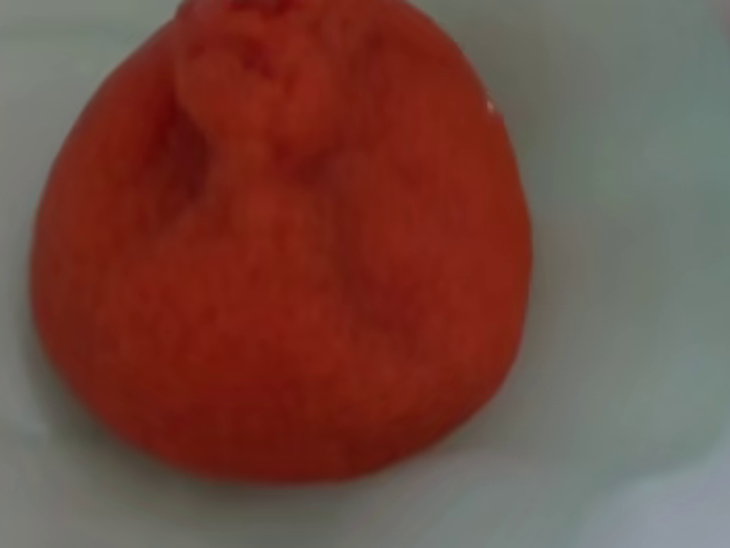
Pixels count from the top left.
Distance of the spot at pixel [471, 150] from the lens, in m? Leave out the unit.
0.197
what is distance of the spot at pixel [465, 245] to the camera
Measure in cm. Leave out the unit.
19.2
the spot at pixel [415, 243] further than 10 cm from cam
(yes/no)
Yes.
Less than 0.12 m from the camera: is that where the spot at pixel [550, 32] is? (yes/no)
No.
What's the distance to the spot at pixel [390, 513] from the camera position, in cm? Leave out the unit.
22.7
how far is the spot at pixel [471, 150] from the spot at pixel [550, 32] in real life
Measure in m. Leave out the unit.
0.067
